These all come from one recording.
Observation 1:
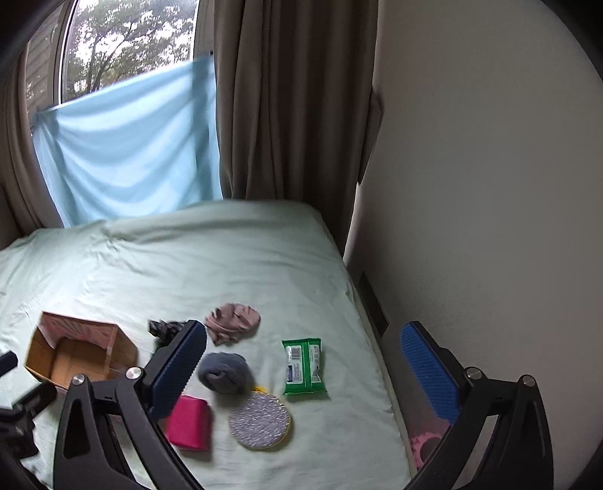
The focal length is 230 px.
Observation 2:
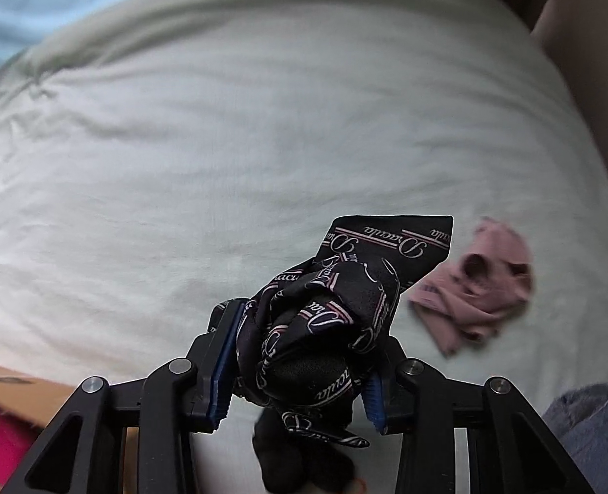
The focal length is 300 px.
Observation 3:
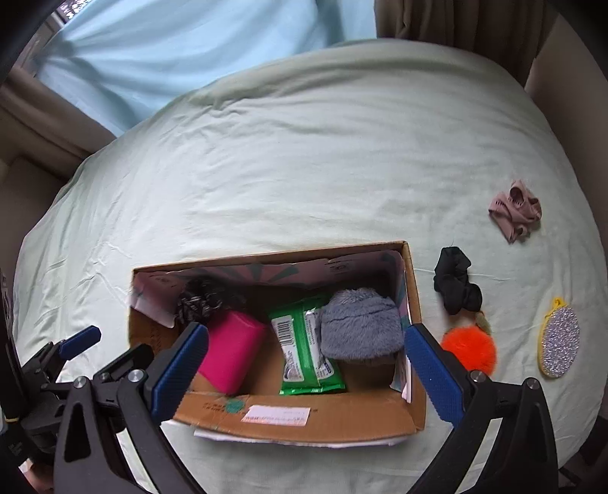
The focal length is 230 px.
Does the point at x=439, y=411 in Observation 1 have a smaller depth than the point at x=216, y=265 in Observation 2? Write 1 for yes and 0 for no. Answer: 1
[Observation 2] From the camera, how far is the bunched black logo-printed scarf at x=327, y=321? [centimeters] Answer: 7.9 cm
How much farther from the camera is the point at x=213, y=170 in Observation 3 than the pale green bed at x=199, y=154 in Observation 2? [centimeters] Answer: 15.1 cm
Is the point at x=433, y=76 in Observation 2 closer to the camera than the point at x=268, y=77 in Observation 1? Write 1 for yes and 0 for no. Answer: 1
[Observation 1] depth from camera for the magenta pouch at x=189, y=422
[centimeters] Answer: 25.3 cm
